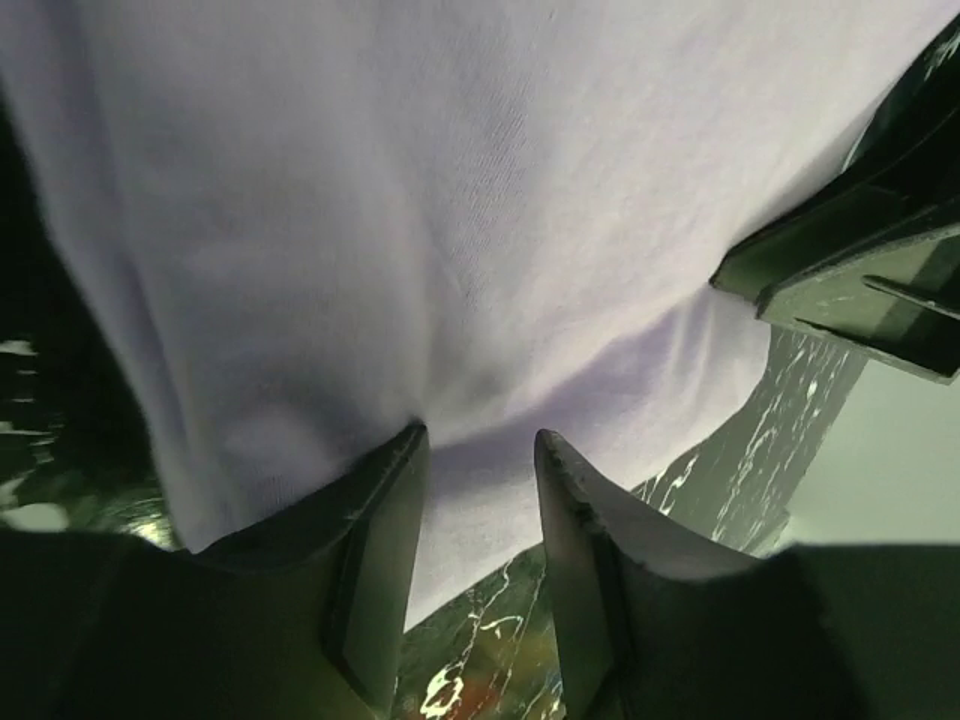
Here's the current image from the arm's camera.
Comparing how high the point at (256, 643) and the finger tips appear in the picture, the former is lower.
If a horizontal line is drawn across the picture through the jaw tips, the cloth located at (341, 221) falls above it.
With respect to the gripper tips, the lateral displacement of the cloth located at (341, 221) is 0.025m to the left.
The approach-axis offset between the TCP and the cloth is 0.009m.
